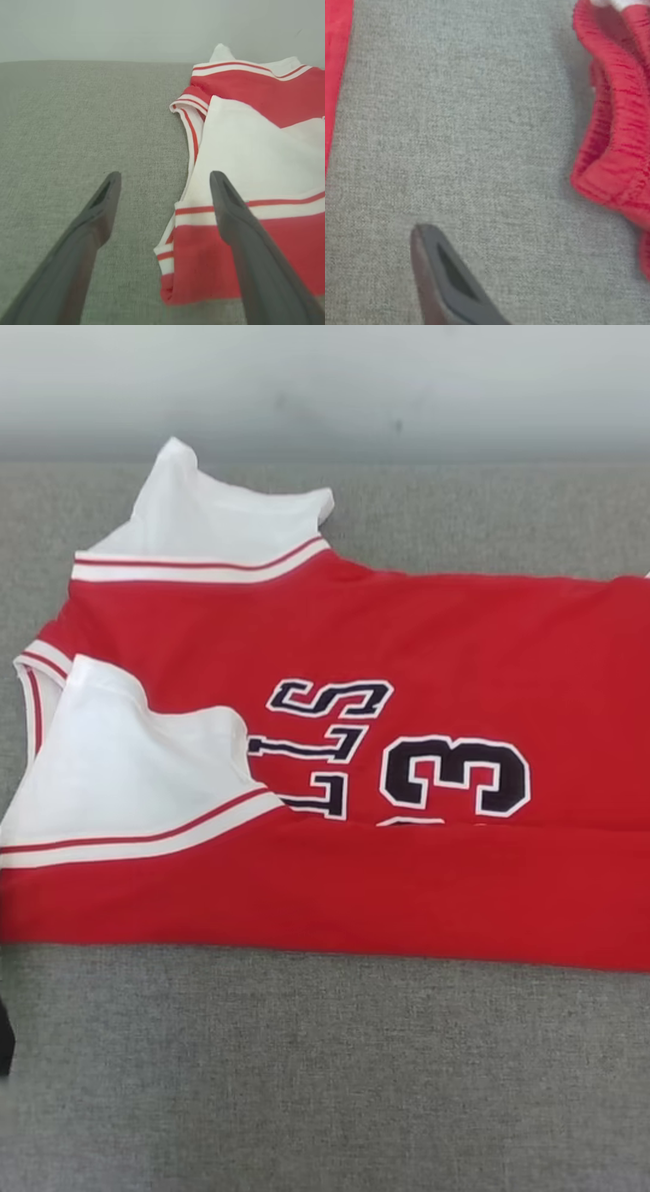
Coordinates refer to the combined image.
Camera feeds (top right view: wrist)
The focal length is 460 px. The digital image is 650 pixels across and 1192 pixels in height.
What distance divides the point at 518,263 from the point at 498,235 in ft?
0.04

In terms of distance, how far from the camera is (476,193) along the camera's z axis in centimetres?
18.1

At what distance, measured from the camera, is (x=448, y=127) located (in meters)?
0.19

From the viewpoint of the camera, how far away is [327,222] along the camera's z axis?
154 mm

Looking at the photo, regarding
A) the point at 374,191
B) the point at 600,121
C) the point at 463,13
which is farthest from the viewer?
the point at 463,13

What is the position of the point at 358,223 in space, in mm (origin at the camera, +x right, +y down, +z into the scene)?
(-44, 21, 158)

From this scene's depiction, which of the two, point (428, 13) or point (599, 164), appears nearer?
point (599, 164)

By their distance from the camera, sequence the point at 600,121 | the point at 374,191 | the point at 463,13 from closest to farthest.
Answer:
the point at 374,191 < the point at 600,121 < the point at 463,13

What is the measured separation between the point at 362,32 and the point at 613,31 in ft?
0.35

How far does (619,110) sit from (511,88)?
0.162 ft

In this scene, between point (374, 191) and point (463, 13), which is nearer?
point (374, 191)

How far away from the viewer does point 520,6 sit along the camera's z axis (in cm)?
25.2

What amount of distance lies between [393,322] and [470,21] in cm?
15.0

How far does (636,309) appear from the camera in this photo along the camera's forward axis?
0.579 feet

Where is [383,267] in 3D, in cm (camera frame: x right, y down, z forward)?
(-3.4, 3.5, 15.3)

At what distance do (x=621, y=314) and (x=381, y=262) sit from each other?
3.32 inches

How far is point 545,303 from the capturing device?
0.17 meters

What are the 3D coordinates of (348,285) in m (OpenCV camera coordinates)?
(-0.044, 0.040, 0.145)

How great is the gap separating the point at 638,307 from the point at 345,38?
0.15 meters

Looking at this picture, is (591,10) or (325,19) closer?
(325,19)

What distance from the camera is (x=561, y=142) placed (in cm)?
20.8

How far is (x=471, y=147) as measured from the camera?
0.19 m

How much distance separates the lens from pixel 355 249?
15.3 centimetres
